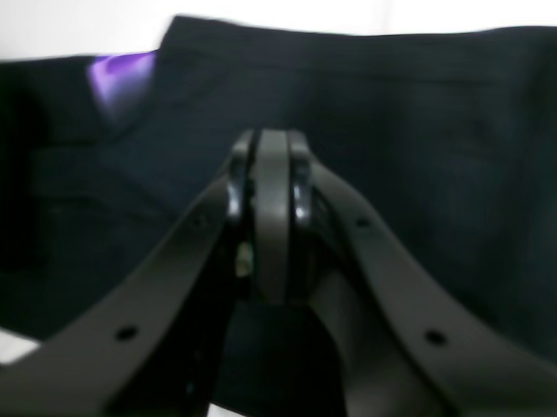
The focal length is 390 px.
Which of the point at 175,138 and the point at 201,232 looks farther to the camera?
the point at 175,138

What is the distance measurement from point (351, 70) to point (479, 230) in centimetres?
9.1

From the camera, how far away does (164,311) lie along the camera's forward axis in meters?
0.063

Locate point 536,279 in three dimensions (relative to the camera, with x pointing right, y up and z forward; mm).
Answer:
(106, -29, 162)

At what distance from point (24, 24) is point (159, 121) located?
0.135 meters

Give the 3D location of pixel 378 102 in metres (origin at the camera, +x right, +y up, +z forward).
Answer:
(0.045, 0.048, 0.178)

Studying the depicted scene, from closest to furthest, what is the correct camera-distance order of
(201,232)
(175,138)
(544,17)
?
(201,232), (544,17), (175,138)

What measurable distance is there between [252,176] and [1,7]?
0.286 m

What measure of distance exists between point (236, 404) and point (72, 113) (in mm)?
194

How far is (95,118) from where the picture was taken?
0.236 meters

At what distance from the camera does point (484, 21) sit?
0.534 ft

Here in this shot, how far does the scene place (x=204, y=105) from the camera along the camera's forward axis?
0.211 m

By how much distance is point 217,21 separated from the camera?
0.675ft

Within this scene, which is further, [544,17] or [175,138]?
[175,138]

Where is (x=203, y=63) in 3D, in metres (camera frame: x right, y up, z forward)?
(-0.041, 0.078, 0.210)

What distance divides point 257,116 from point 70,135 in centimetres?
12.7

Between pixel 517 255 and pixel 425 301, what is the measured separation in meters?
0.123

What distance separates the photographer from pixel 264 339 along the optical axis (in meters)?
0.187

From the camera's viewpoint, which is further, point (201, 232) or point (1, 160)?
point (1, 160)

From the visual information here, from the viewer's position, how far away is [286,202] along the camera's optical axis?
93 millimetres

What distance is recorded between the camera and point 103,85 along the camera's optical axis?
0.761ft

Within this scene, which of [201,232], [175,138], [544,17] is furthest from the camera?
[175,138]

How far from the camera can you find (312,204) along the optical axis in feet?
0.307
